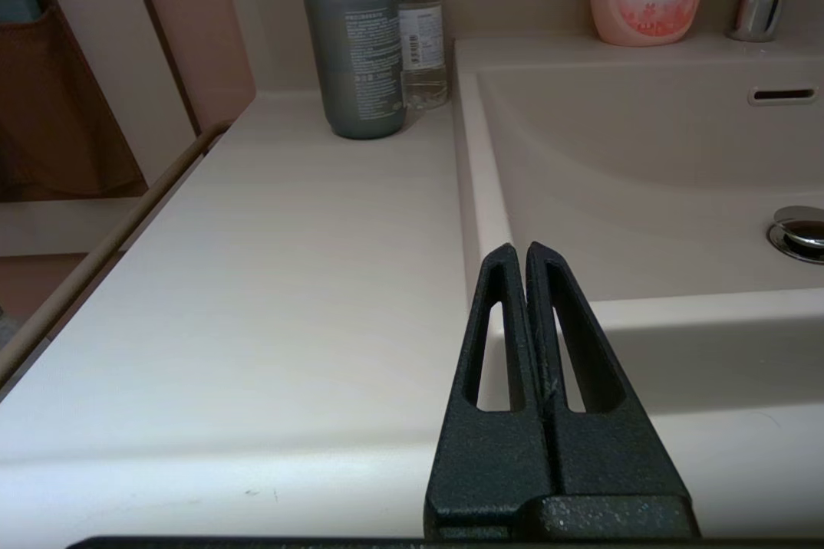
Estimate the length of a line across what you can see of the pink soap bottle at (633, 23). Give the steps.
True span ≈ 9.5 cm
Edge pixels: (595, 23), (691, 23)
Span in the image = 691 - 595 = 96 px
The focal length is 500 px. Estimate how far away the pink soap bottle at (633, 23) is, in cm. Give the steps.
Distance from the camera = focal length × true span / span in the image = 500 × 9.5 / 96 = 49.5 cm
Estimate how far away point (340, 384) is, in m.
0.240
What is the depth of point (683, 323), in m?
0.167
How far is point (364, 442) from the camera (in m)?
0.213
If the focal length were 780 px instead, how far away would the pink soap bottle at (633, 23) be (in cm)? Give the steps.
Distance from the camera = focal length × true span / span in the image = 780 × 9.5 / 96 = 77.2 cm
